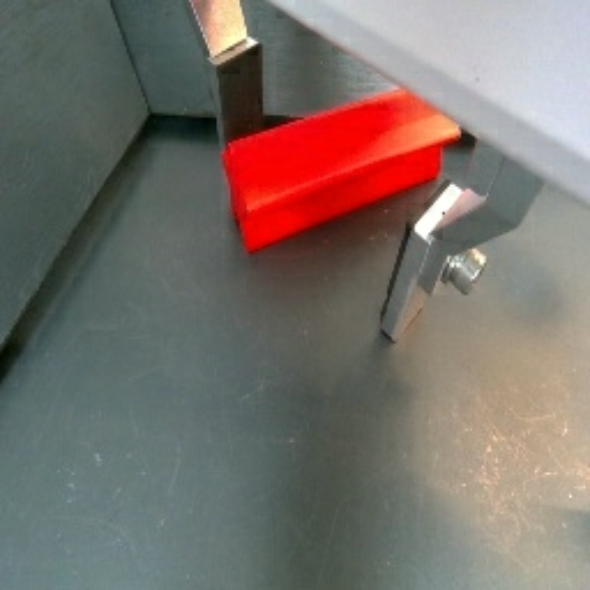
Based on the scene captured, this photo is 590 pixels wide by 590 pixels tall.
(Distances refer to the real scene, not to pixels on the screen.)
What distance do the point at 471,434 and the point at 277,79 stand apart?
0.514 feet

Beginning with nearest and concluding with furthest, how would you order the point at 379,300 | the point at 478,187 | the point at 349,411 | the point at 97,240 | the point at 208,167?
the point at 478,187 < the point at 349,411 < the point at 379,300 < the point at 97,240 < the point at 208,167

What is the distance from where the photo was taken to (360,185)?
15.5cm

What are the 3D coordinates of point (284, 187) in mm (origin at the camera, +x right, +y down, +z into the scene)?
(-1, -32, 142)

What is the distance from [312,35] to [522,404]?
0.530 ft

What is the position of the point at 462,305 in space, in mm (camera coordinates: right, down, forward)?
(67, 2, 137)

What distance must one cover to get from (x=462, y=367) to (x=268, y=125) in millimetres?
135

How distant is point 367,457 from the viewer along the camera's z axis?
0.108 metres

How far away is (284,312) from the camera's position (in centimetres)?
13.7

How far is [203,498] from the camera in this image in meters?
0.102

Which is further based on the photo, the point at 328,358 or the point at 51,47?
the point at 51,47

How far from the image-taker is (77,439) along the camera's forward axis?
112 mm

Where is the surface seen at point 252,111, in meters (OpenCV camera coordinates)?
(-0.015, -0.061, 0.156)

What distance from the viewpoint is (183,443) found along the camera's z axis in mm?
111

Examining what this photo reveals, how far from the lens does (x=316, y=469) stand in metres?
0.106

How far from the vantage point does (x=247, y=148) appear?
0.145 m

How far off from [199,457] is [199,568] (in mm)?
23

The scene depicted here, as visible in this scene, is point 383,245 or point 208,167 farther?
point 208,167

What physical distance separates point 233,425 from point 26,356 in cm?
8.0

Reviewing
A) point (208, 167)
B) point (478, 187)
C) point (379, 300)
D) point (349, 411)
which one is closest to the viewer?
point (478, 187)

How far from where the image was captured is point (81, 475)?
0.106 metres

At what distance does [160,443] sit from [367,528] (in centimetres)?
6.4
